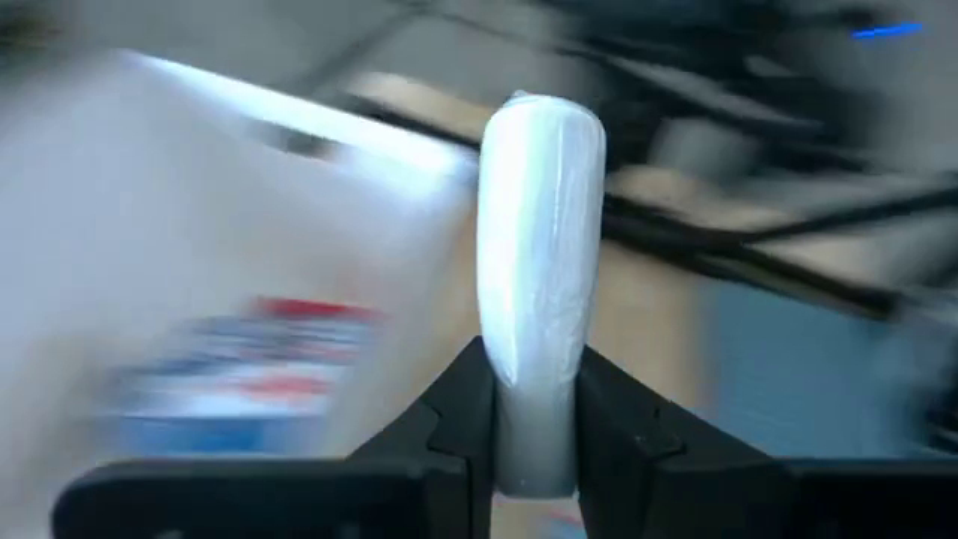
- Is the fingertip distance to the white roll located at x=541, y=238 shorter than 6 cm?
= yes
